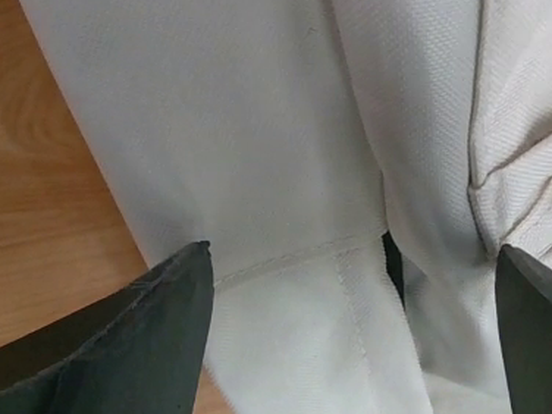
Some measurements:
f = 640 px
Which sits further from the lens, pixel column 382, row 218 or pixel column 517, row 103? Tell me briefly.
The farther one is pixel column 382, row 218.
How much larger is the depth of pixel column 260, row 222 than that of pixel column 160, row 388 in millimetres? Tell me briefly.
Pixel column 260, row 222 sits 51 millimeters further back.
Give me the range from the camera to pixel column 149, row 31. In millimetres, please. Tell me briefly.
I'd estimate 136 millimeters.
How far from pixel column 149, row 31 is pixel column 476, row 166 in millimetres? Tell me briefly.
77 millimeters or so.
Is distance camera to pixel column 303, row 347 smaller than 330 millimeters?
Yes
In this image, is pixel column 476, row 166 over 100 millimeters away from the camera?
Yes
How far is it from pixel column 517, row 103 over to pixel column 382, row 218 in millimetres? Tell me briefly.
Roughly 49 millimeters in a straight line.
